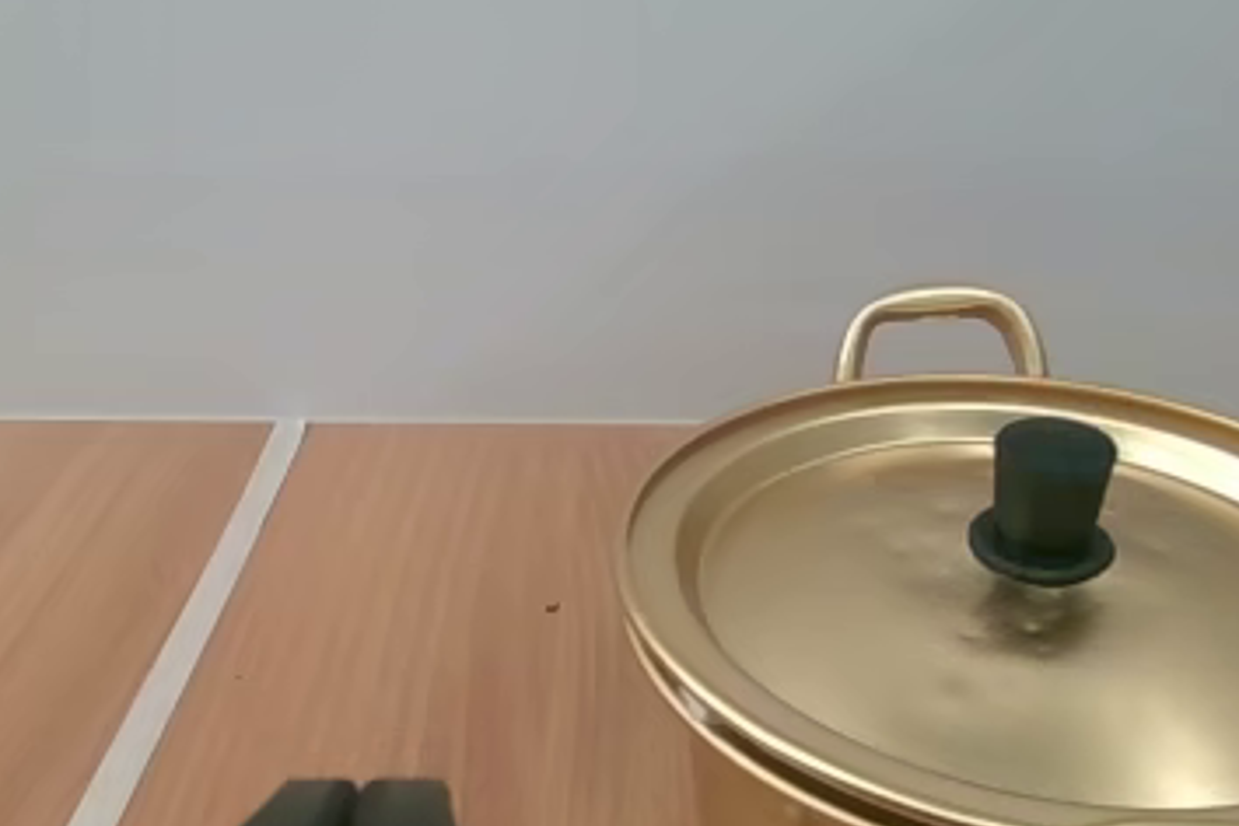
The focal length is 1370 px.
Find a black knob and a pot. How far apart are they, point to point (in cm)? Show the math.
Black knob: at (1037, 537), depth: about 26.6 cm
Pot: at (1086, 701), depth: about 24.0 cm
Difference in the image plane: about 2.8 cm
Depth difference = 26.6 - 24.0 = 2.6 cm
Straight-line distance = sqrt(difference in the image plane^2 + depth difference^2) = sqrt(2.8^2 + 2.6^2) = 3.8 cm
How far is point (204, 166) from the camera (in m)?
0.465
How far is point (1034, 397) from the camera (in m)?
0.340
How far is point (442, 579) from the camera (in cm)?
41.6
